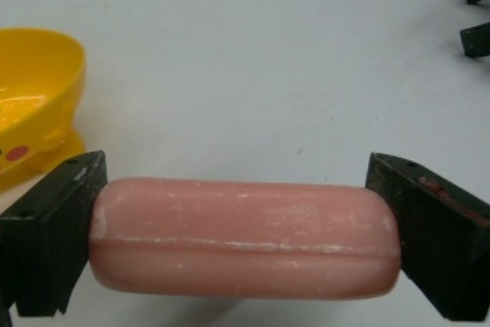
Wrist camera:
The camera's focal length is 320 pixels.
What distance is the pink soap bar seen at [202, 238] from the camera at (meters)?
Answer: around 0.07 m
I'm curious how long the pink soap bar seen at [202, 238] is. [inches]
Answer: around 3 in
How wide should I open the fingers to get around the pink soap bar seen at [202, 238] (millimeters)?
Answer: around 26 mm
